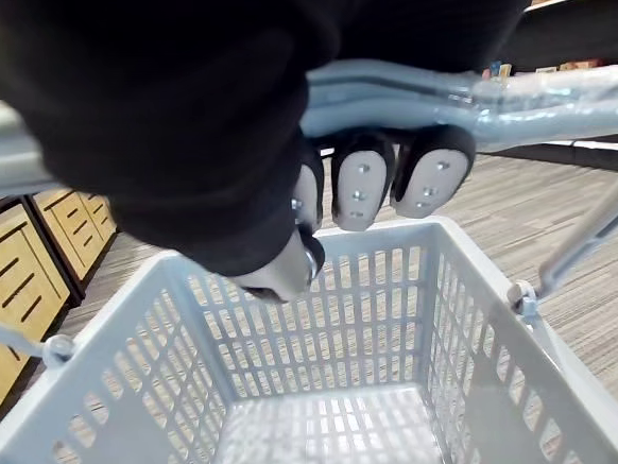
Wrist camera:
How far are the surface at column 234, row 339 and the surface at column 404, row 457 from each other in centimetres? A rough figure will do. Use a full sentence.
=> The distance of the surface at column 234, row 339 from the surface at column 404, row 457 is about 20 centimetres.
Work out how far the surface at column 243, row 234 is from the camera's viewpoint. Give it in centimetres. A rough figure will do. Use a full sentence.
=> Seen from the camera, the surface at column 243, row 234 lies at a depth of 6 centimetres.
Report the point-to-point distance between the surface at column 402, row 118 and the surface at column 243, row 234. Give it in centimetres. A rough figure will do. Use a full sentence.
=> As the crow flies, the surface at column 402, row 118 to the surface at column 243, row 234 is 5 centimetres.
How far off is the surface at column 402, row 118 from whoever took this picture in centimetres? A rough figure will do. Use a full sentence.
=> The surface at column 402, row 118 lies at roughly 8 centimetres from the camera.
For this image, determine the depth of the surface at column 404, row 457. Give it in centimetres. A rough figure will do. Use a full sentence.
=> The surface at column 404, row 457 is at a depth of 30 centimetres.
Guess how far the surface at column 478, row 38 is from the lens. Give it in centimetres. A rough figure will do. Use a full sentence.
=> In camera coordinates, the surface at column 478, row 38 has a depth of 6 centimetres.
